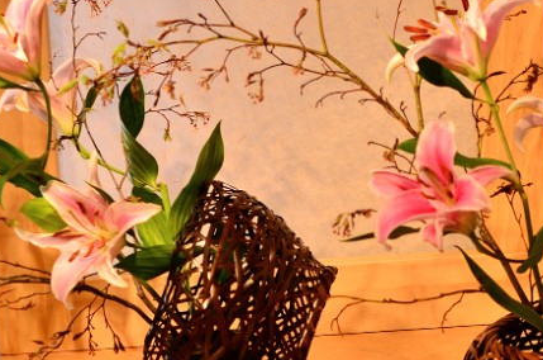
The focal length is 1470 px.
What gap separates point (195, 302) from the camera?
3.61 feet

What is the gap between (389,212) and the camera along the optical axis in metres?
0.96

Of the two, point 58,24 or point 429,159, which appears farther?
point 58,24

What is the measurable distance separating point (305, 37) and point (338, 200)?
0.15 metres

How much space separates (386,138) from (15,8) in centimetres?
40

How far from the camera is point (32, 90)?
44.2 inches

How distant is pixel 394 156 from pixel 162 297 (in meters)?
0.21

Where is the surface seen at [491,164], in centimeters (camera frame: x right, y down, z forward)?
(16, -1, 108)

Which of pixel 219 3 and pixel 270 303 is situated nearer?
pixel 270 303

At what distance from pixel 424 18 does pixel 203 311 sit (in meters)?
0.38

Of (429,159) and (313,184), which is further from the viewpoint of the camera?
(313,184)

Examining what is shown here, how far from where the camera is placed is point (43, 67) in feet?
4.32

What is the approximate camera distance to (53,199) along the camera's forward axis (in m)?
1.04

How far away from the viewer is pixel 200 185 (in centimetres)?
112

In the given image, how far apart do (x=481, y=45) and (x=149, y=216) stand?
10.3 inches

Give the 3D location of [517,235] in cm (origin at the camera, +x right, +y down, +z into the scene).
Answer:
(22, 5, 132)

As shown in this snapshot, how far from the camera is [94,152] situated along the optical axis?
1367mm

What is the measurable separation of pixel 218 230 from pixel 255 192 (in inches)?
10.4

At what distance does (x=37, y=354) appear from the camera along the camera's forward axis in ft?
4.31

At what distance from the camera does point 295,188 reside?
1356mm

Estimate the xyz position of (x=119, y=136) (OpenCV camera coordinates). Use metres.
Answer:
(-0.14, -0.04, 1.37)
